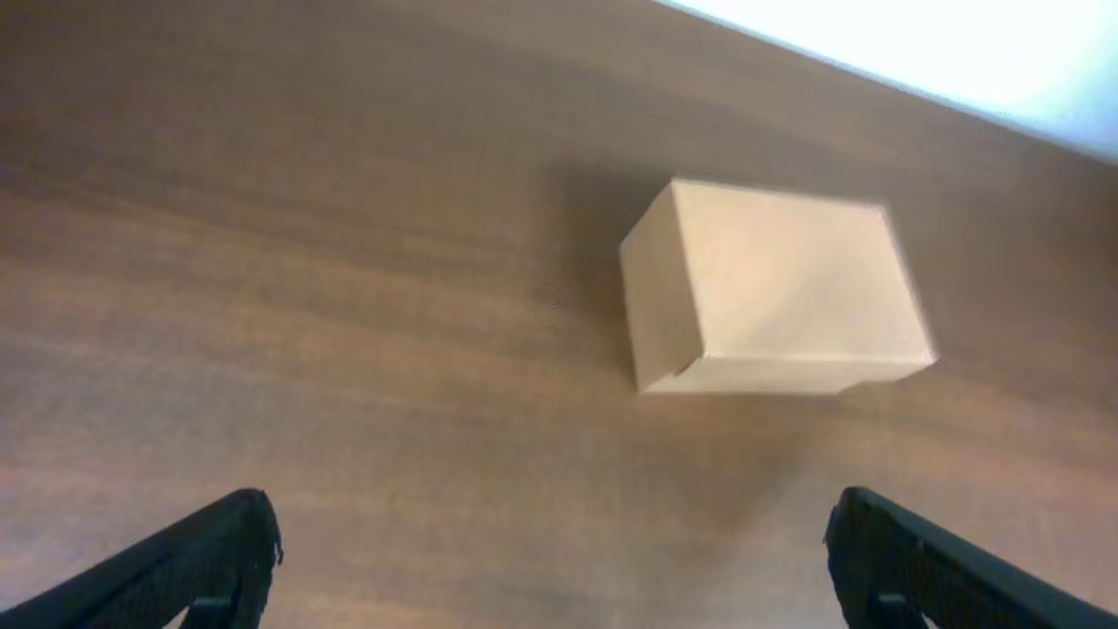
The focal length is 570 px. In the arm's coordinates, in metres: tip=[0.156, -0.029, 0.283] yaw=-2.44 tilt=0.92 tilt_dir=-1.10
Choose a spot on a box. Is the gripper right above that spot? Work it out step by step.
Box: at (774, 304)
Where the gripper would land: (417, 554)
Gap right in the picture ≈ 0.214 m
Gap up in the picture ≈ 0.161 m
Picture right, in the arm's axes = (cos(yaw), sin(yaw)) = (cos(-2.44), sin(-2.44)) = (-0.764, -0.645)
Picture up, in the arm's axes = (-sin(yaw), cos(yaw)) = (0.645, -0.764)
Move = gap right * picture right + gap up * picture up = 0.214 * (-0.764, -0.645) + 0.161 * (0.645, -0.764) = (-0.060, -0.261) m
New position = tip + move = (0.156, -0.029) + (-0.060, -0.261) = (0.096, -0.290) m
Length of the move = sqrt((-0.060)^2 + (-0.261)^2) = 0.268 m
Lined up (within 0.02 m)? 0.268 >= 0.02, so no
